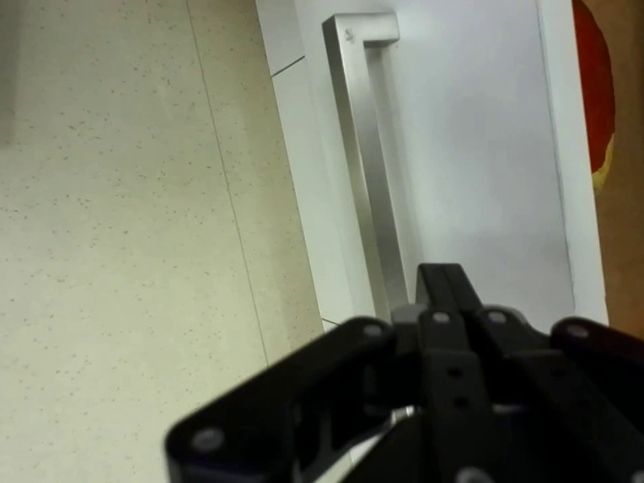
Which is farther out, the pale floor at <83, 235> or the spot at <595, 86>?
=> The pale floor.
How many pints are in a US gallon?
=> There are 8 US pints in a US gallon.
In three-dimensional space, how far apart are pixel <506, 417> and the spot at <595, 86>?
=> 355mm.
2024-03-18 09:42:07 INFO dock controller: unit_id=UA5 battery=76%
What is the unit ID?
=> The unit ID is UA5.
How far would I have to move to get from the pale floor at <83, 235> to pixel <60, 378> in a straight line?
=> 242mm.
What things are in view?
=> Gripper, metal handle, white panel, speckled floor, red object
Order pixel <284, 209> and pixel <506, 417> by distance to the camera: which is closest?
=> Pixel <506, 417>.
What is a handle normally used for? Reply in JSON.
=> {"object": "handle", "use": "pulling something open or closed"}
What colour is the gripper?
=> Black
